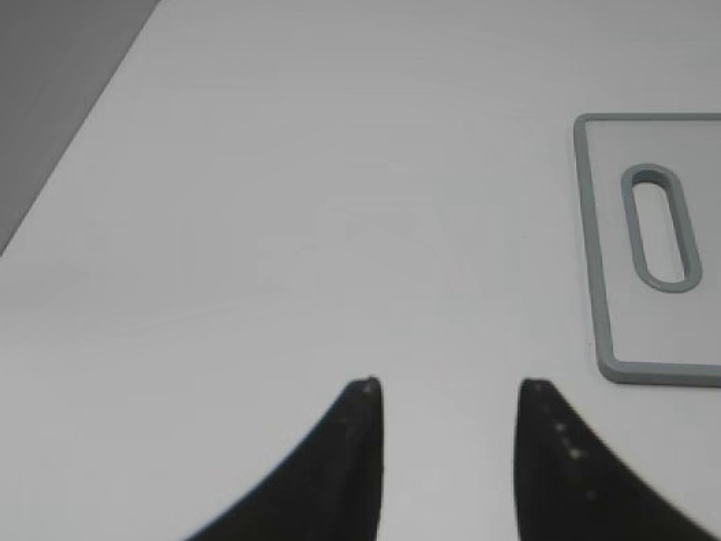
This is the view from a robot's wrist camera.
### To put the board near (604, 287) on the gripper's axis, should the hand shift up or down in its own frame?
down

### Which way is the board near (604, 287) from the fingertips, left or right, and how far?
right: 9.7 centimeters

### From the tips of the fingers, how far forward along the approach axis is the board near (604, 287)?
27.1 centimeters

